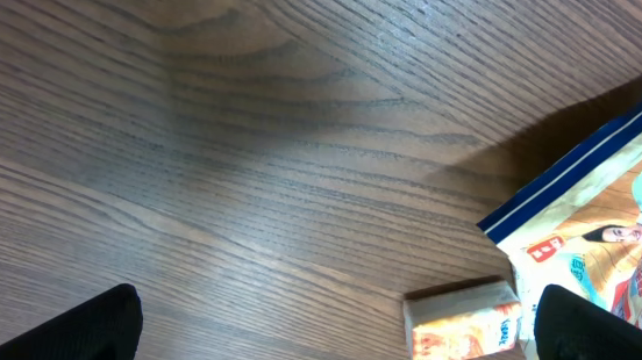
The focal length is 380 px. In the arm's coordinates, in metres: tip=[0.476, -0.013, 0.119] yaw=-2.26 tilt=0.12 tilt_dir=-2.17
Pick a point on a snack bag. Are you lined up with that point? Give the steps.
Snack bag: at (580, 228)
Where the gripper would land: (303, 136)
Error right in the image ≈ 0.146 m
Error up in the image ≈ -0.042 m
Image right, in the arm's axes = (cos(yaw), sin(yaw)) = (cos(-2.26), sin(-2.26)) = (-0.636, -0.772)
Image up, in the arm's axes = (-sin(yaw), cos(yaw)) = (0.772, -0.636)
Move = error right · image right + error up · image up = 0.146 · (-0.636, -0.772) + (-0.042) · (0.772, -0.636) = (-0.125, -0.086) m
Target = tip + move = (0.476, -0.013) + (-0.125, -0.086) = (0.351, -0.099) m
Length of the move = √((-0.125)² + (-0.086)²) = 0.152 m
Lined up (within 0.02 m)? 0.152 ≥ 0.02, so no
